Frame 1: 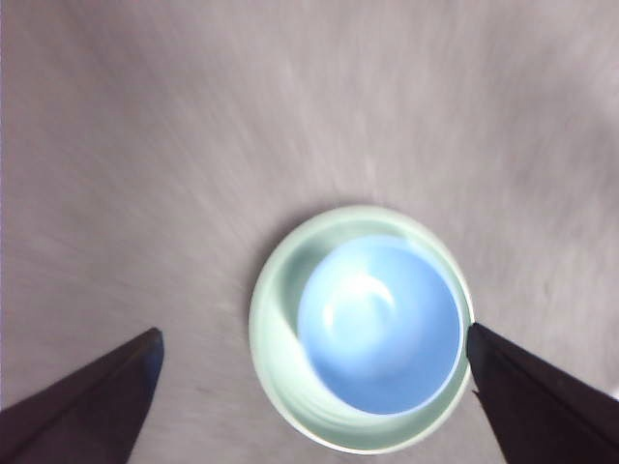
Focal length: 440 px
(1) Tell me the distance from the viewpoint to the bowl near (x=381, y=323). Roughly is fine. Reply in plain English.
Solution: 16 inches.
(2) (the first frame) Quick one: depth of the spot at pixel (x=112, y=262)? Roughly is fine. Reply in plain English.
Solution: About 14 inches from the camera.
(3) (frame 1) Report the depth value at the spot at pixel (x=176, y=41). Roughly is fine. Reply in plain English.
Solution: Roughly 16 inches.
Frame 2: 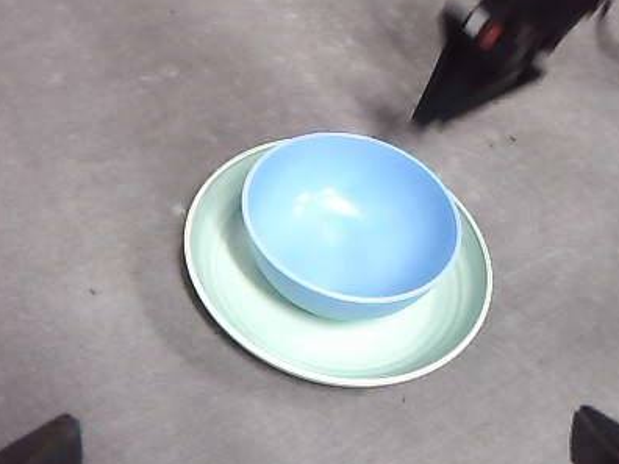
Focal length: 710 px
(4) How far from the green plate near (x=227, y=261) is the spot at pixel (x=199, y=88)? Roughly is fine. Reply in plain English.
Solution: Roughly 7 inches in a straight line.
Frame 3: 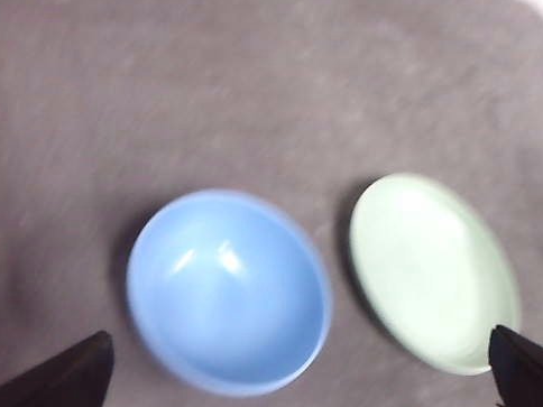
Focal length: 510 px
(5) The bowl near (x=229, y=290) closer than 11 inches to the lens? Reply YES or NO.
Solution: NO
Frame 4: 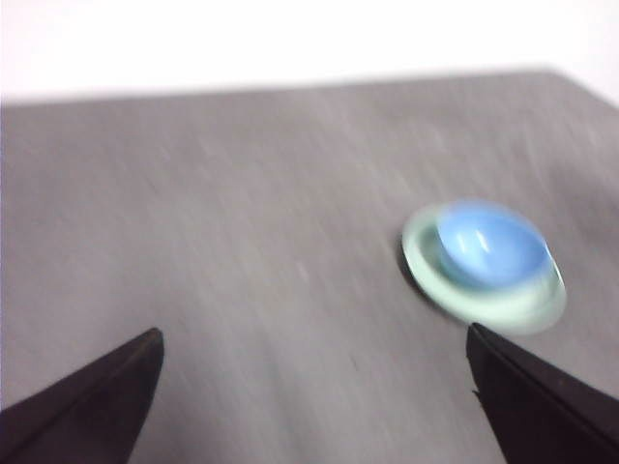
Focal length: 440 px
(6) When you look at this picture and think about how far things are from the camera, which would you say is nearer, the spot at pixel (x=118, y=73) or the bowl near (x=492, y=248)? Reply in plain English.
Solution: Pretty sure it's the bowl near (x=492, y=248).
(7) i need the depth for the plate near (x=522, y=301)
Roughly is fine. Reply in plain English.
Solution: The depth is 21 inches.
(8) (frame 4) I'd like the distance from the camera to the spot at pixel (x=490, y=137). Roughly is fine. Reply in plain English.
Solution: Maybe 32 inches.
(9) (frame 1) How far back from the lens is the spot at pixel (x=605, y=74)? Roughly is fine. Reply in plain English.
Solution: 20 inches.
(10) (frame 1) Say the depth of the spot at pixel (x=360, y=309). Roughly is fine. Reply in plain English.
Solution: About 16 inches.
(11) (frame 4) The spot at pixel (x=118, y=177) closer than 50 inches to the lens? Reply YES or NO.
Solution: YES
